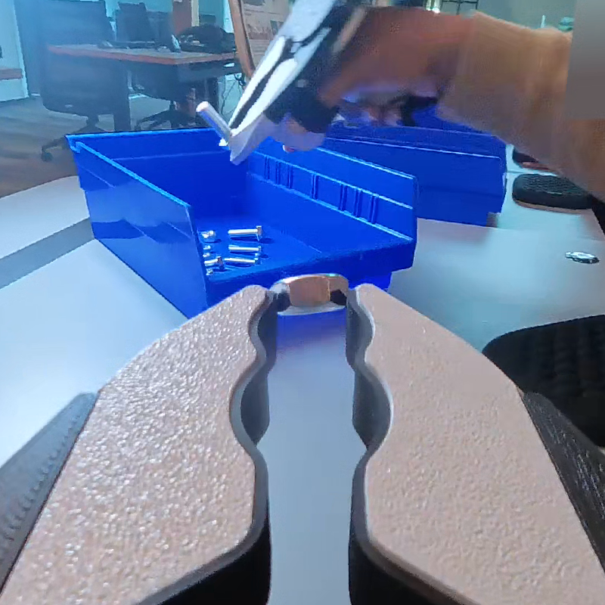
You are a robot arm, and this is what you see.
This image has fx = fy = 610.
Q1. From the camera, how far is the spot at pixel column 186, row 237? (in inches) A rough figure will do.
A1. approximately 17 in

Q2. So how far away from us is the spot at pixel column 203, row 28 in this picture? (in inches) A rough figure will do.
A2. approximately 160 in

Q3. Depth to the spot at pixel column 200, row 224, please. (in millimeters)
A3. approximately 715 mm

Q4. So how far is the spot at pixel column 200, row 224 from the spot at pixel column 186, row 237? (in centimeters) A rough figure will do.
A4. approximately 29 cm

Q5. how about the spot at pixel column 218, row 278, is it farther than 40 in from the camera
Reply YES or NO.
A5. NO

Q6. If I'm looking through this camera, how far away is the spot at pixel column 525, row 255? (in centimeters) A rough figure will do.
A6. approximately 68 cm

